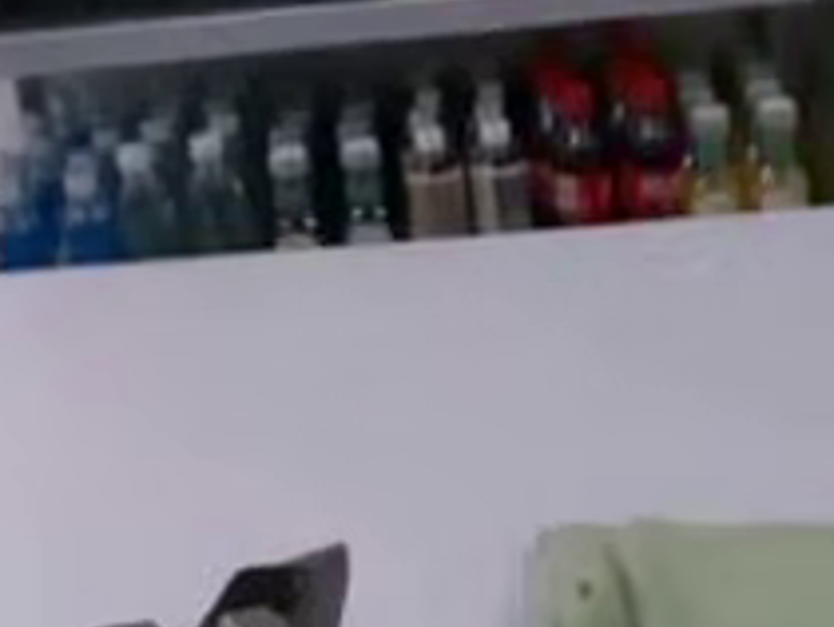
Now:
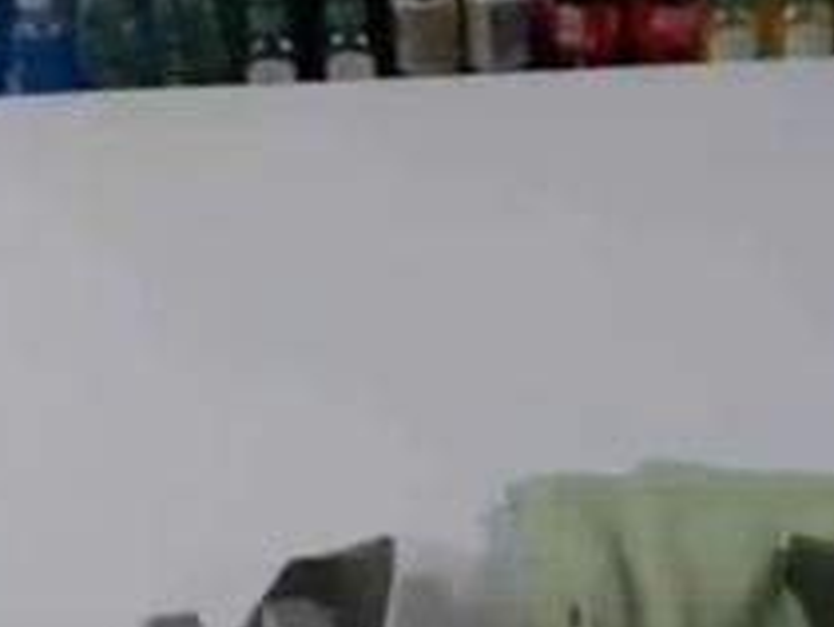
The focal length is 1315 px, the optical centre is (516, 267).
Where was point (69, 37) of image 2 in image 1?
[113, 219]
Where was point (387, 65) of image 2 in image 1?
[402, 232]
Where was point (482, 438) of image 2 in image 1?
[510, 470]
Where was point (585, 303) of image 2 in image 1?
[582, 380]
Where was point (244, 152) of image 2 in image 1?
[314, 287]
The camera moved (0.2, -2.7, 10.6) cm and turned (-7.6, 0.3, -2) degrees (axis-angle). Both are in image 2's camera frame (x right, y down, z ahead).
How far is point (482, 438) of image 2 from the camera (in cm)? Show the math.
Match in image 1: (510, 470)
Lens distortion: small
Without the rotation = (510, 470) rotated by (7.6, -0.3, 2) degrees = (499, 294)
Shift in y = 294 − 438 = -144 px
Pixels from centre = 294 − 267 = 27 px
Depth = (focal length × move down − pixels from centre × move ahead) ÷ shift = (1315 × (-2.7) − 27 × 10.6) ÷ (-144) = (-3550.5 − 286.2) ÷ (-144) = -3836.7 ÷ (-144) = 26.6 cm
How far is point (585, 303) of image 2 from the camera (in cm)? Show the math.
Match in image 1: (582, 380)
Lens distortion: small
Without the rotation = (582, 380) rotated by (7.6, -0.3, 2) degrees = (574, 207)
Shift in y = 207 − 303 = -96 px
Pixels from centre = 207 − 267 = -60 px
Depth = (focal length × move down − pixels from centre × move ahead) ÷ shift = (1315 × (-2.7) − (-60) × 10.6) ÷ (-96) = (-3550.5 − (-636)) ÷ (-96) = -2914.5 ÷ (-96) = 30.4 cm
